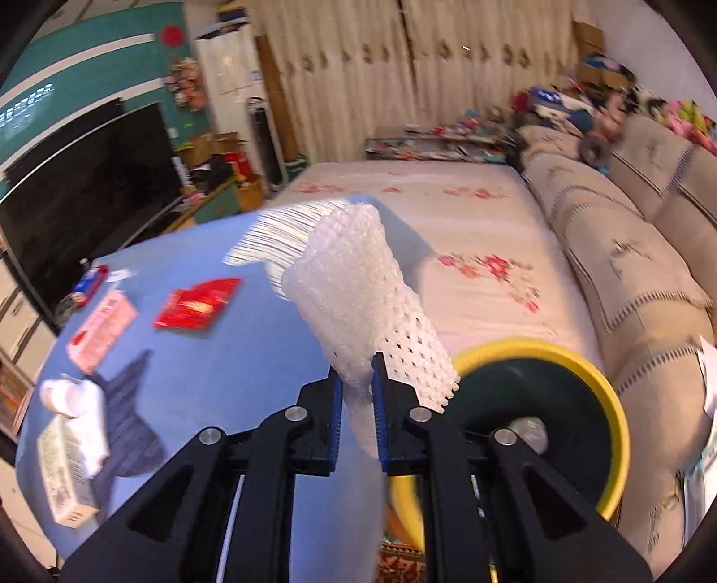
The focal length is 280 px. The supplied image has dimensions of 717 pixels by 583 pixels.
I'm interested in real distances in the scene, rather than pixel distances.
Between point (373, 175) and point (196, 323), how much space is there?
1.910 metres

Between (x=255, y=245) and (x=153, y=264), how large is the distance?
0.219m

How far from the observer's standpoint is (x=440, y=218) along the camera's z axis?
133.9 cm

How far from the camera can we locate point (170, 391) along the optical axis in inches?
8.12

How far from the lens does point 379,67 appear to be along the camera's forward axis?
190.1 cm

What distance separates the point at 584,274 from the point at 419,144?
1.821 metres

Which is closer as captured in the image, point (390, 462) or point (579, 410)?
point (390, 462)

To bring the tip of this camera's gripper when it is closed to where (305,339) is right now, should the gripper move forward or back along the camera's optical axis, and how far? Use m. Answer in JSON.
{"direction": "forward", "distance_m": 0.104}

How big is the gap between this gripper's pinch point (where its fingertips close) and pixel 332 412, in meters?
0.049

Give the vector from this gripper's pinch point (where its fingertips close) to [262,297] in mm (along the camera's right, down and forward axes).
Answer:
(-99, -32, 150)

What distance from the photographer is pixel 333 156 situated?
8.410ft

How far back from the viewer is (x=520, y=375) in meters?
0.251

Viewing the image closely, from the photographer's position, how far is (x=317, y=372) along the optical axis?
0.685 feet

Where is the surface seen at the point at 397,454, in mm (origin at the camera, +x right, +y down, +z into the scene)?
(11, 42, 64)

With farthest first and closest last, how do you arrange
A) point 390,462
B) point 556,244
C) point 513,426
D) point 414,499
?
point 556,244 → point 513,426 → point 414,499 → point 390,462

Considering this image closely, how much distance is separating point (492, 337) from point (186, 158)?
89.67 inches

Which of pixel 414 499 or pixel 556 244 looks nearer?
pixel 414 499

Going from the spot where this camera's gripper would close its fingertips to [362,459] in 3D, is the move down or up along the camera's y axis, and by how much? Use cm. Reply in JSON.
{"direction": "down", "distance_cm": 7.5}

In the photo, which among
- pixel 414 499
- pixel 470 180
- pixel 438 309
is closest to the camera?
pixel 414 499

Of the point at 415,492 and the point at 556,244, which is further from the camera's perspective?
the point at 556,244

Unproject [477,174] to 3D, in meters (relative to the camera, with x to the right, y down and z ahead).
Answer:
(0.881, -0.865, 1.725)

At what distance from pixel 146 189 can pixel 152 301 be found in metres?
1.829

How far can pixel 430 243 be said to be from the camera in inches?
46.75

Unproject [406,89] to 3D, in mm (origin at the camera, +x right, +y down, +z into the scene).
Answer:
(473, -1913, 2035)

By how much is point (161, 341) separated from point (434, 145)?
237.8 cm

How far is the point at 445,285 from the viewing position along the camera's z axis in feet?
3.217

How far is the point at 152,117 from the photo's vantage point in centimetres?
126.9
